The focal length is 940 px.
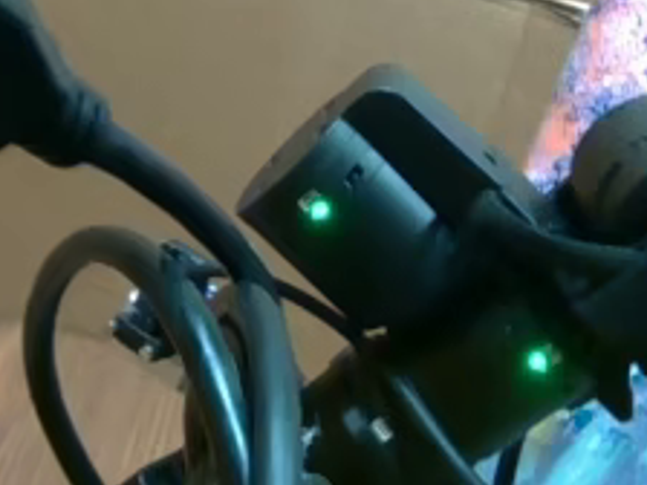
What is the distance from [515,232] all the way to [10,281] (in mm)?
717

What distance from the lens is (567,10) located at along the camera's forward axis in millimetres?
810

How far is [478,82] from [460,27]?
2.06 inches

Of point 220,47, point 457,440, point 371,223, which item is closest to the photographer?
point 371,223

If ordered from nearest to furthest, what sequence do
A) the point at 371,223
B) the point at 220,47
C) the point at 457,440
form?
the point at 371,223, the point at 457,440, the point at 220,47

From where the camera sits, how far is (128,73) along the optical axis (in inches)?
32.28

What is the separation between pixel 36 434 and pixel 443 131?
59.6 cm

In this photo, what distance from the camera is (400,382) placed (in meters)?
0.306

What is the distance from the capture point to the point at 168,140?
0.848m

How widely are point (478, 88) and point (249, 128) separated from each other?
8.14 inches

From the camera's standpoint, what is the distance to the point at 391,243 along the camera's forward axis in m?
0.288

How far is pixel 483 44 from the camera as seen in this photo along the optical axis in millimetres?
820

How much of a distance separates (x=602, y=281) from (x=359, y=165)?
0.077 meters

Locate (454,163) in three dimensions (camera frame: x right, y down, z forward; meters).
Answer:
(0.039, -0.024, 0.286)

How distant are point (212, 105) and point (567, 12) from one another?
32.1 cm

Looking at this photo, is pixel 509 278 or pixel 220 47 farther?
pixel 220 47

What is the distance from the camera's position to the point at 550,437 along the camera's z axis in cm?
101.1

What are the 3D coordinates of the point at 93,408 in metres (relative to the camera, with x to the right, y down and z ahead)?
(-0.204, 0.146, 0.834)

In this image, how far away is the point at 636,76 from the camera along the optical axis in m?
0.854

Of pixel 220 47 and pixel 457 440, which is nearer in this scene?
pixel 457 440

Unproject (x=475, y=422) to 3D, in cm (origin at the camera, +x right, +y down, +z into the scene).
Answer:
(4.7, 5.6, 30.3)

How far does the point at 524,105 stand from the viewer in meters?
0.843
